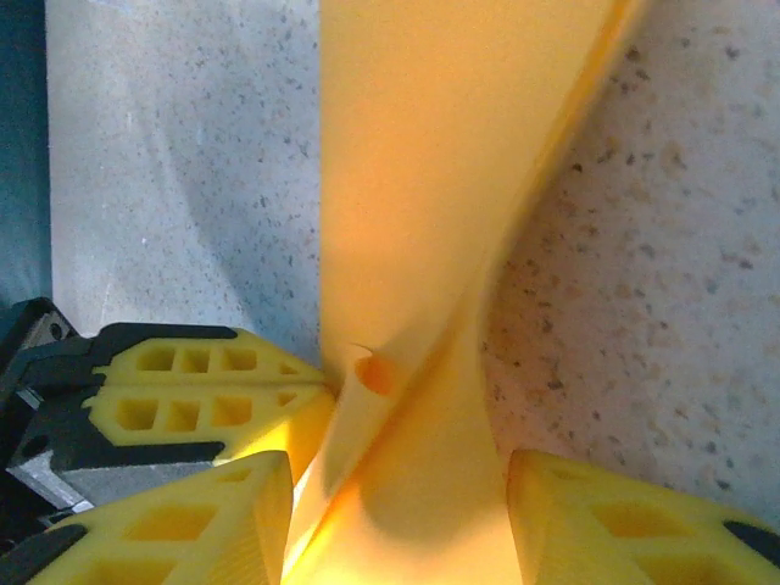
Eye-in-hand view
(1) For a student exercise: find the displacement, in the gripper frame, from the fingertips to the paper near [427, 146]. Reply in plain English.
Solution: I'd say 0.007m to the right, 0.053m up and 0.054m forward.
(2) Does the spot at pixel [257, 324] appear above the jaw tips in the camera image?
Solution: Yes.
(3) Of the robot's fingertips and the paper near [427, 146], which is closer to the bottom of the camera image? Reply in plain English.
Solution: The robot's fingertips are closer to the bottom edge than the paper near [427, 146].
